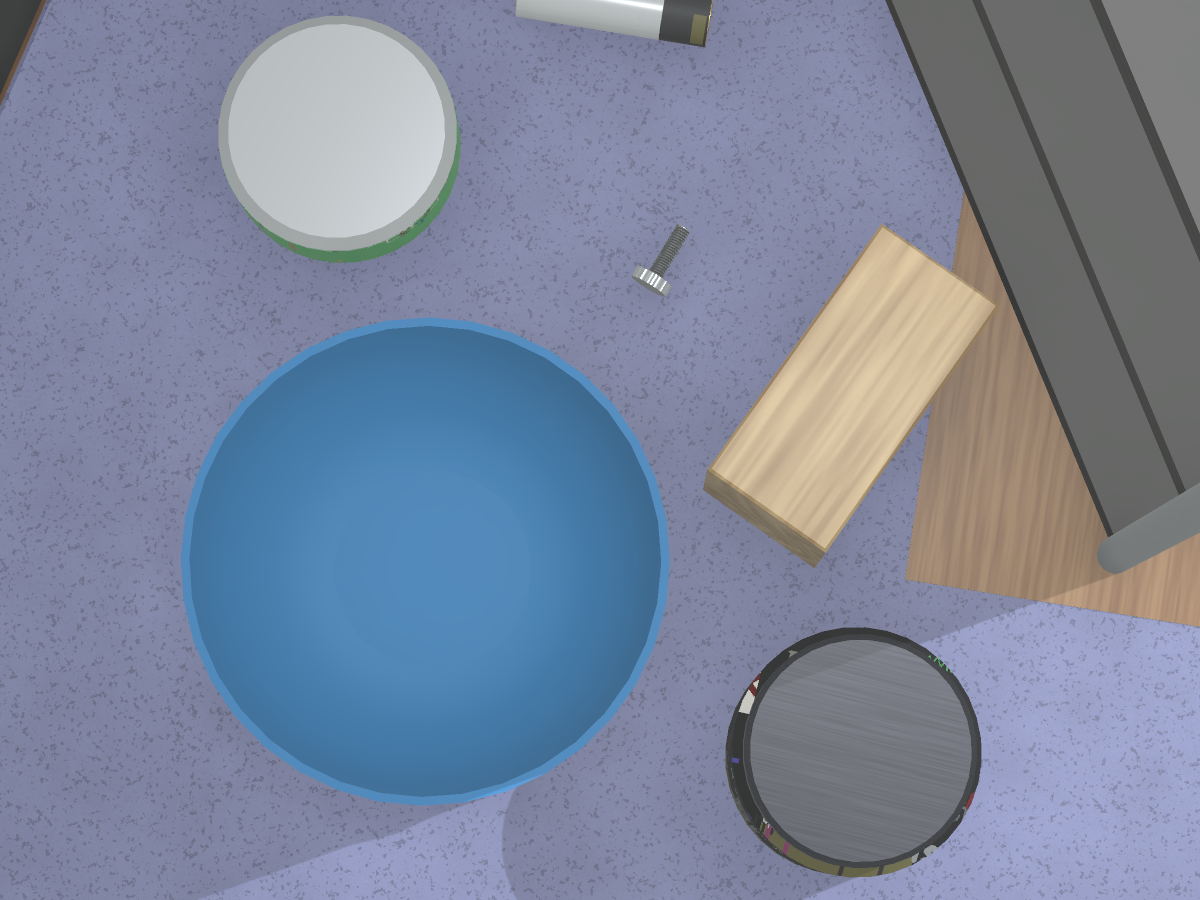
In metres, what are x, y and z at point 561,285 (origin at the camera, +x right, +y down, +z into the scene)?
(-0.014, -0.060, 1.266)

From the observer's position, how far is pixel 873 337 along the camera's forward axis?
3.898 ft

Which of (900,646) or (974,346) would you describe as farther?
(974,346)

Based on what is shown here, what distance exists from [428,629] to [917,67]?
10.58 inches

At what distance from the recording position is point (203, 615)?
1.208 m

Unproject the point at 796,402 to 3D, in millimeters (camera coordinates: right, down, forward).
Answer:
(67, -16, 1186)

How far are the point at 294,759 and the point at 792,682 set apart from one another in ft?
0.587

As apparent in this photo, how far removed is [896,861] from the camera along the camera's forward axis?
3.733 ft

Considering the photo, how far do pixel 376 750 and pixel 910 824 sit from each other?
19.9 centimetres

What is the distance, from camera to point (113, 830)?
124.6 cm

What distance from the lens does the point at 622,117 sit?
127.2 centimetres

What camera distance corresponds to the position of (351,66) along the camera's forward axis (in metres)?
1.239

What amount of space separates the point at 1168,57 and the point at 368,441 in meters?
0.410

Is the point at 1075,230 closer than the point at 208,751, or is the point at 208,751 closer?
the point at 1075,230

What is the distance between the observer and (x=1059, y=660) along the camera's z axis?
1250 millimetres

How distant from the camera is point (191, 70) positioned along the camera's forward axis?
4.184ft

